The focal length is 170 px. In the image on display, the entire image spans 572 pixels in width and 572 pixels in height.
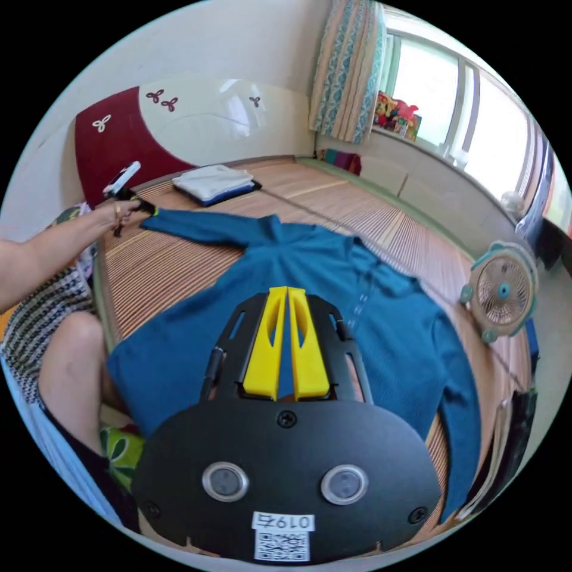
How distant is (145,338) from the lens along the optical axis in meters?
0.275

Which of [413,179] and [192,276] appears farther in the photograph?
[413,179]

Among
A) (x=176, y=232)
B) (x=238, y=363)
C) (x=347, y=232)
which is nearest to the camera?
(x=238, y=363)

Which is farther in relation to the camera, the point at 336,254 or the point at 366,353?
the point at 336,254

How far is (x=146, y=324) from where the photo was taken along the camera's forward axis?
290 mm

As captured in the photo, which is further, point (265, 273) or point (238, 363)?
point (265, 273)

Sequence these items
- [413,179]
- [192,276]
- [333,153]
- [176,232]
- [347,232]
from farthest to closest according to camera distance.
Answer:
[333,153], [413,179], [347,232], [176,232], [192,276]

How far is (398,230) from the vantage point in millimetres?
740

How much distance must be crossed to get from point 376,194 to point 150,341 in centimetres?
154.2

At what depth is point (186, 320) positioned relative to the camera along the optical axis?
31.7 centimetres

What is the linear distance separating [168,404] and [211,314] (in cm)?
20.4

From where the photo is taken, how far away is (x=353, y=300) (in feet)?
1.294

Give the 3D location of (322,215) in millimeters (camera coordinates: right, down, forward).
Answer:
(145, -329, 672)

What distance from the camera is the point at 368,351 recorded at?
0.321m

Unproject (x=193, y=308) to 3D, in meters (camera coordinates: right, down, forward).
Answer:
(-0.209, 0.038, 0.332)

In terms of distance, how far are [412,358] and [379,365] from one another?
9.9 cm

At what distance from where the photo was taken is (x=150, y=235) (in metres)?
0.472

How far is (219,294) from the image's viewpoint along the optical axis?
0.359 metres

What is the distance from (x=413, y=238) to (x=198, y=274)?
0.996m

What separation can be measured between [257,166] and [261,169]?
89 millimetres

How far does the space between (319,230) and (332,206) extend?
0.322 metres

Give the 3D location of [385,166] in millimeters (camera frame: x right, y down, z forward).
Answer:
(894, -1152, 1134)

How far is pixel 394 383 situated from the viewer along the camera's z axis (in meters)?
0.278
